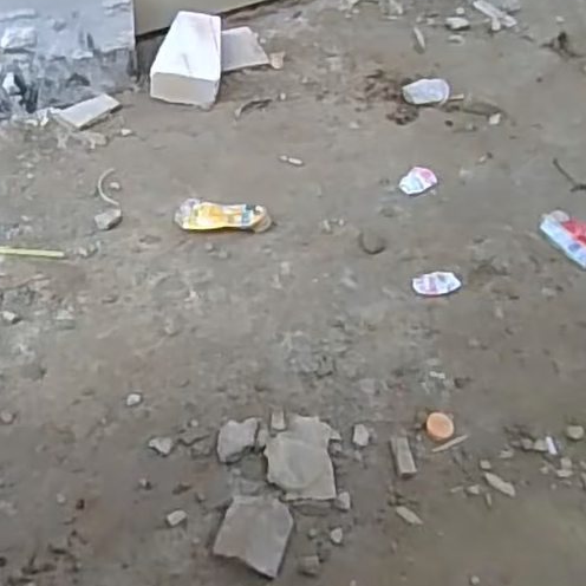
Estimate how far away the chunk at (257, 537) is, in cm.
95.5
